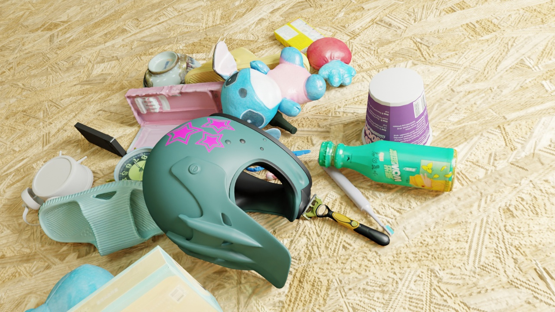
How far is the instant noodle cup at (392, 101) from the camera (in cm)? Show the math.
Edge pixels: (397, 67), (397, 142)
True size ≈ 12.6 cm
Apparent size = 142 − 67 = 75 px
Focal length ≈ 400 px
Depth = focal length × true size ÷ apparent size = 400 × 12.6 ÷ 75 = 67.2 cm
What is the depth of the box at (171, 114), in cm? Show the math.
Edge pixels: (125, 97), (221, 88)
True size ≈ 19.8 cm
Apparent size = √((221 − 125)² + (97 − 88)²) = 96 px
Depth = focal length × true size ÷ apparent size = 400 × 19.8 ÷ 96 = 82.5 cm
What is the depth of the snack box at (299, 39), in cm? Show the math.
Edge pixels: (274, 31), (306, 55)
True size ≈ 9.5 cm
Apparent size = √((306 − 274)² + (55 − 31)²) = 40 px
Depth = focal length × true size ÷ apparent size = 400 × 9.5 ÷ 40 = 95.0 cm
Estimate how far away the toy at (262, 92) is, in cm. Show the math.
Edge pixels: (221, 87), (326, 87)
True size ≈ 19.7 cm
Apparent size = 326 − 221 = 105 px
Depth = focal length × true size ÷ apparent size = 400 × 19.7 ÷ 105 = 75.0 cm
